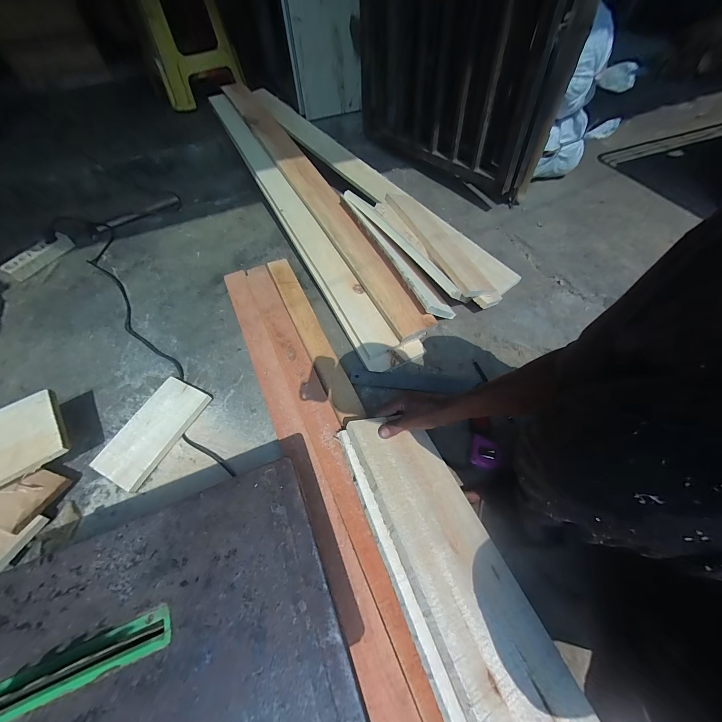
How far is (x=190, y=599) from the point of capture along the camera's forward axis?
308mm

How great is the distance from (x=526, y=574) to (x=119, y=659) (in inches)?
22.01

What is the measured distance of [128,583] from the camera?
317 millimetres

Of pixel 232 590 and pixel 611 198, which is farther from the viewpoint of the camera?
pixel 611 198

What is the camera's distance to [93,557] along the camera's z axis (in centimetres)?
33.0

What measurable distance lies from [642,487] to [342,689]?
0.297 m

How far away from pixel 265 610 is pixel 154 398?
0.541 m

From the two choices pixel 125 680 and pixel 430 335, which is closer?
pixel 125 680

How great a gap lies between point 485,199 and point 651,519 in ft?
3.648

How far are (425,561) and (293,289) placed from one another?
68.2cm

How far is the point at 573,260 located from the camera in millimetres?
883

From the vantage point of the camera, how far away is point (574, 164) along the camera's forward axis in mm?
1023

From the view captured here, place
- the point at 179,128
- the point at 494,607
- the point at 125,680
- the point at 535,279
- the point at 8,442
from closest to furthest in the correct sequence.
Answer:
1. the point at 125,680
2. the point at 494,607
3. the point at 8,442
4. the point at 535,279
5. the point at 179,128

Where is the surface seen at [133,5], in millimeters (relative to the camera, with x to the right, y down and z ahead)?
(-786, -1226, 1054)

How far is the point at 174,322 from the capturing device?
2.680ft

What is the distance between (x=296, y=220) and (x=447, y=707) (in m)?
0.992

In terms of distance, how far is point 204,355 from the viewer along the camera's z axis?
76.2cm

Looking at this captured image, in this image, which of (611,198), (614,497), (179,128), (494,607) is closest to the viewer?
(614,497)

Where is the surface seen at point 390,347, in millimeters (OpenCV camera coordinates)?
(70, -31, 713)

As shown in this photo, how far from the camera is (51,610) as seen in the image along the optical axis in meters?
0.305

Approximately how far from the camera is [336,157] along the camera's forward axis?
1.043 meters

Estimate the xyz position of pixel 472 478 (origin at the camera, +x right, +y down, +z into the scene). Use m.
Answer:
(0.209, 0.222, 0.575)

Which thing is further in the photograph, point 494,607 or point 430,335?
point 430,335
